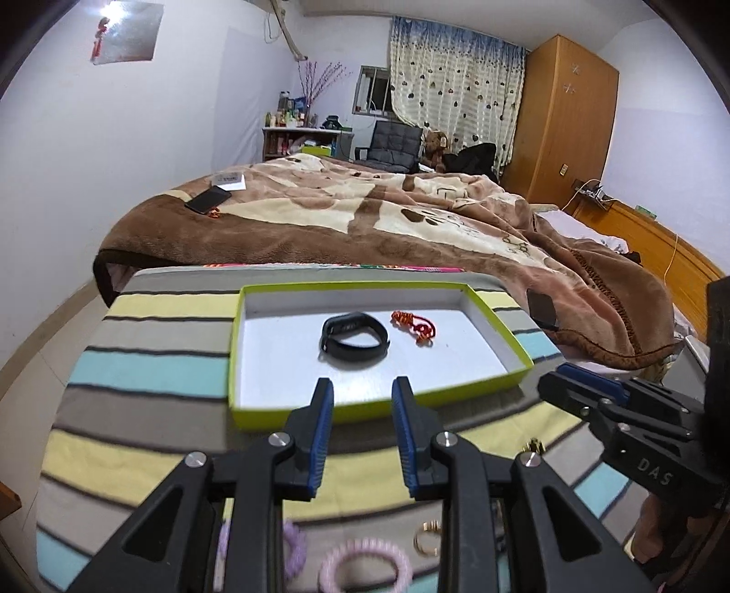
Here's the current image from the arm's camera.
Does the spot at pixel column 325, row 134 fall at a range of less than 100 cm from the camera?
No.
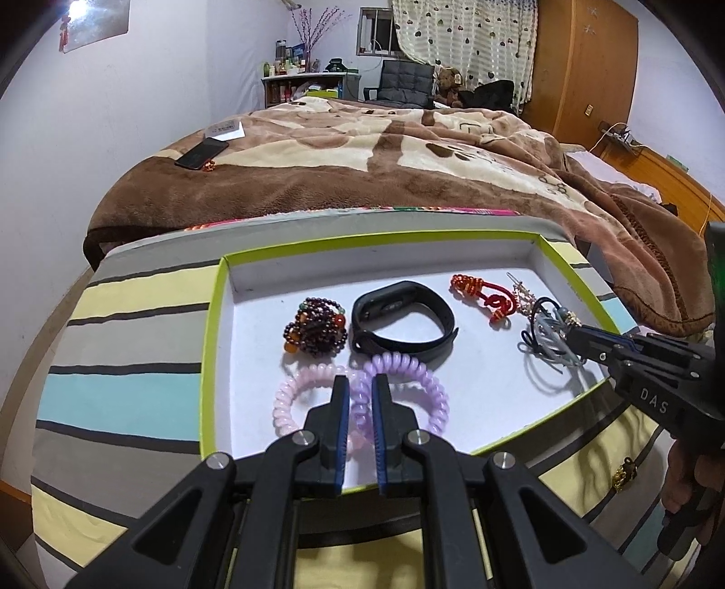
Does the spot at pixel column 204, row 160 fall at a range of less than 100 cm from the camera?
Yes.
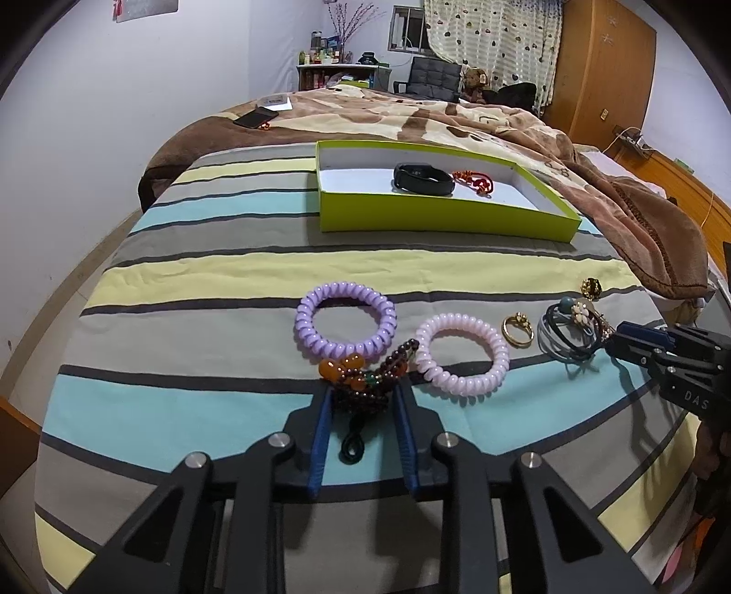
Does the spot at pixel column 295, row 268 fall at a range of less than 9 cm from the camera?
No.
